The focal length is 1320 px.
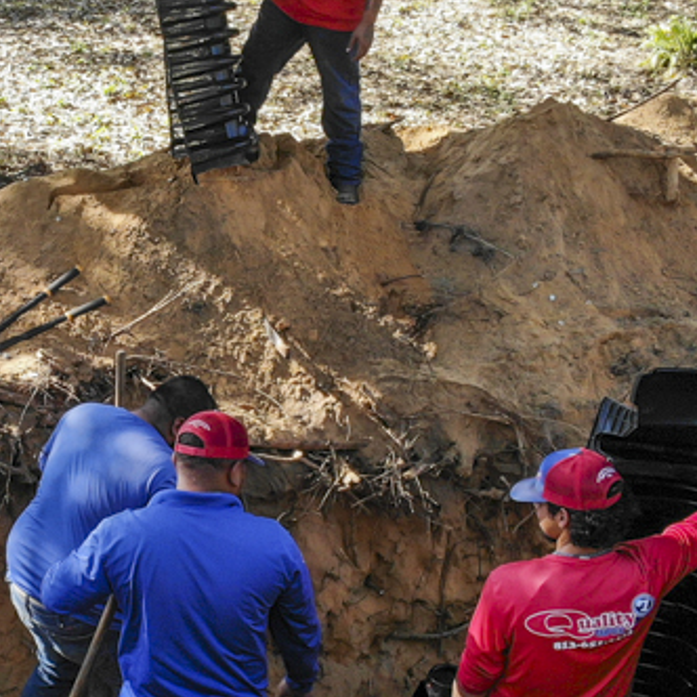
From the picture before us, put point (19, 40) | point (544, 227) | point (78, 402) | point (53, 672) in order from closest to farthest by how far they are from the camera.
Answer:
1. point (53, 672)
2. point (78, 402)
3. point (544, 227)
4. point (19, 40)

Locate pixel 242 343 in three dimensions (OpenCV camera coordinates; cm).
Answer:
(-50, -3, 617)

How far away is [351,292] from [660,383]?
77.8 inches

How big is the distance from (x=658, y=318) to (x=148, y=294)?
104 inches

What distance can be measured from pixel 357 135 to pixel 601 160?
157 centimetres

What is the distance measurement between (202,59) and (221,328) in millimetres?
1288

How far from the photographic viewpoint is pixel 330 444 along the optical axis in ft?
19.1

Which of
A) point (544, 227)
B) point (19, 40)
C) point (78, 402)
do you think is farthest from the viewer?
point (19, 40)

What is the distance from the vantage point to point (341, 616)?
5932 mm

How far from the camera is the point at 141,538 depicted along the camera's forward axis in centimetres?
381

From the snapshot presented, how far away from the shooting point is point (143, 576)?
12.5 feet

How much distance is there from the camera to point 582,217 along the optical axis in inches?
285

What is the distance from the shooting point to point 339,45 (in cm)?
635

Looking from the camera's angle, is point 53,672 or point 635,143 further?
point 635,143

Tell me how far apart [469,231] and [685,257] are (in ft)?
4.23

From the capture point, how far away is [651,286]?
23.4 feet

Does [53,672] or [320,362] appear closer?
[53,672]

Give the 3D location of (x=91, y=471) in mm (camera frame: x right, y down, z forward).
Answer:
(-851, 406, 4360)

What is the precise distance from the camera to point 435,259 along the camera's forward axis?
691 cm

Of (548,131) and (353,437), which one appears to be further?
(548,131)

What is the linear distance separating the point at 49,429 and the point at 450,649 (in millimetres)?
2088

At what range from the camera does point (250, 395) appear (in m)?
6.00

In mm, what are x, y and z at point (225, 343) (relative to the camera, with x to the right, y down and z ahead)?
(-575, -25, 6157)
